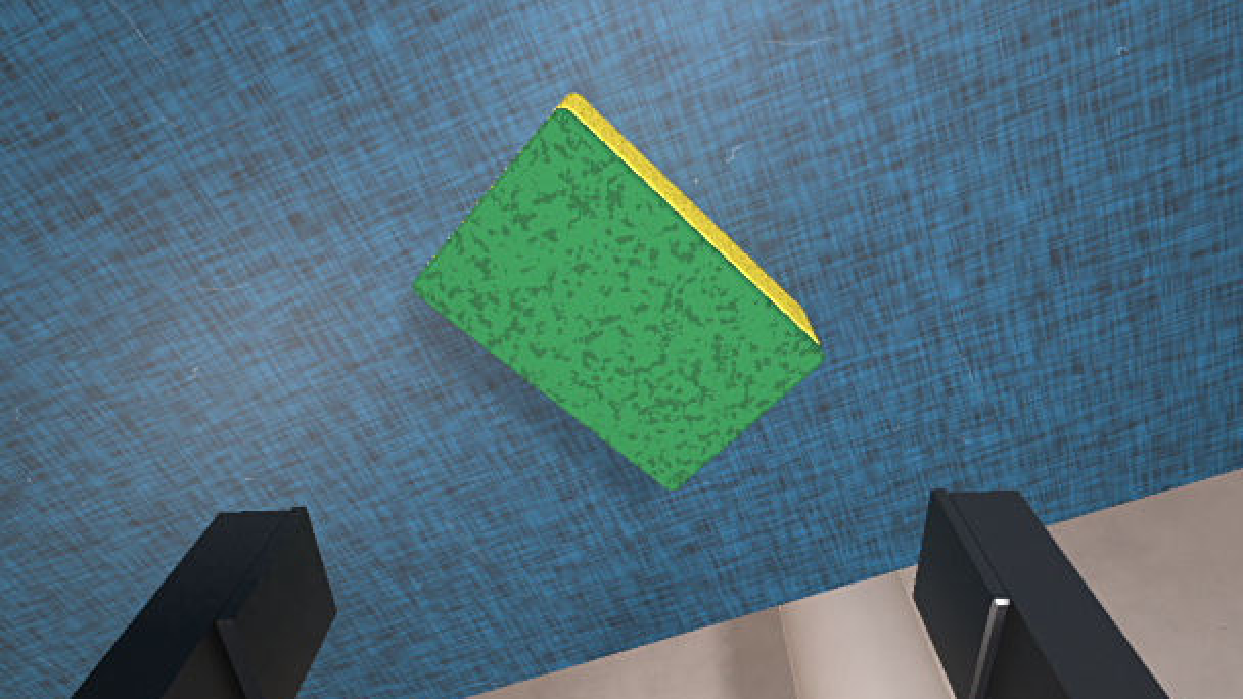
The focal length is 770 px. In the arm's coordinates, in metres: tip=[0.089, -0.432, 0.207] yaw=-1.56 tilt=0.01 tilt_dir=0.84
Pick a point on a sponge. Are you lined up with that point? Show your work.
Sponge: at (620, 299)
Spot straight below the gripper: (635, 295)
Offset right in the image ~ -0.004 m
Offset up in the image ~ -0.001 m
Image right, in the arm's axes = (cos(yaw), sin(yaw)) = (cos(-1.56), sin(-1.56)) = (0.011, -1.000)
Image up, in the arm's axes = (-sin(yaw), cos(yaw)) = (1.000, 0.011)
Move = offset right * image right + offset up * image up = -0.004 * (0.011, -1.000) + (-0.001) * (1.000, 0.011) = (-0.001, 0.004) m
New position = tip + move = (0.089, -0.432) + (-0.001, 0.004) = (0.088, -0.428) m
Length of the move = sqrt((-0.001)**2 + 0.004**2) = 0.004 m
Lined up (within 0.02 m)? 0.004 < 0.02, so yes
